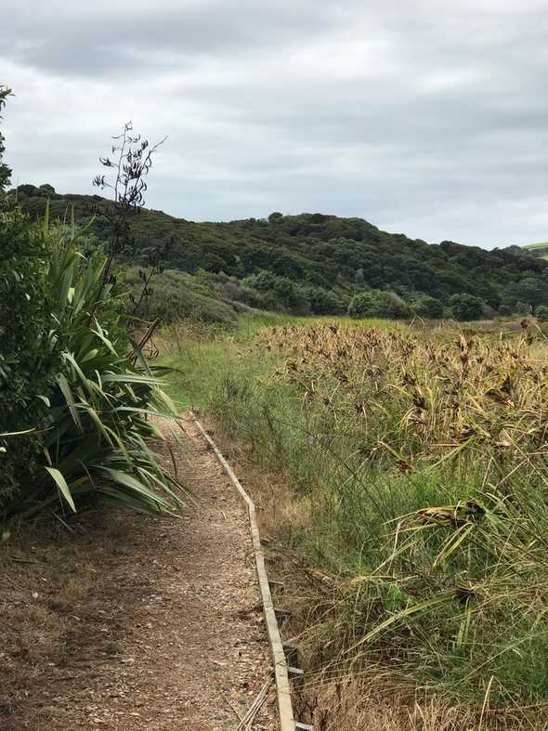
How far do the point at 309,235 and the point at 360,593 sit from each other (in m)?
51.4

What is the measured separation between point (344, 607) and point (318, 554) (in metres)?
0.70

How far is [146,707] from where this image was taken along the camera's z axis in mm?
3365

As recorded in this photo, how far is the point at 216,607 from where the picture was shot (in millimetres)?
4395

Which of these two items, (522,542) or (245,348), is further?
(245,348)

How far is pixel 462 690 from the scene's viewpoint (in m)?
3.24

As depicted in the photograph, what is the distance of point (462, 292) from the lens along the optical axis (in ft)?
126

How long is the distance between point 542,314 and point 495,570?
725 inches

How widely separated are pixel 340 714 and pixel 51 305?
2.98m

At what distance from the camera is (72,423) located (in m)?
5.42

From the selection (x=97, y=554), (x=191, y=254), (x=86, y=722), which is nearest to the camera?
(x=86, y=722)

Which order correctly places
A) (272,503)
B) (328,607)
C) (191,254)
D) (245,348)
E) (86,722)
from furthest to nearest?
(191,254)
(245,348)
(272,503)
(328,607)
(86,722)

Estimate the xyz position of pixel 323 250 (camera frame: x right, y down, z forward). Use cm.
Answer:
(305, -707, 4575)

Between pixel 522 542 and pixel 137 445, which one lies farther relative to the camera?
pixel 137 445

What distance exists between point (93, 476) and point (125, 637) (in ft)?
5.74

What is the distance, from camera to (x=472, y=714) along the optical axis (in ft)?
10.2

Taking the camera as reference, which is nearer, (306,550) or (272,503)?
(306,550)

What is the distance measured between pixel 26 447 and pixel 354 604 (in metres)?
2.18

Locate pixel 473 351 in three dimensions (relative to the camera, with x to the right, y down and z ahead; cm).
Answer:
(197, -14, 736)

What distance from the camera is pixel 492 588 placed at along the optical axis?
351 cm

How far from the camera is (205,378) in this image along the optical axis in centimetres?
1166

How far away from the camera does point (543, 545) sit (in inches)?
137

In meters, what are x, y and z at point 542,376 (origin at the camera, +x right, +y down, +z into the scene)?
(1.99, 0.08, 5.51)
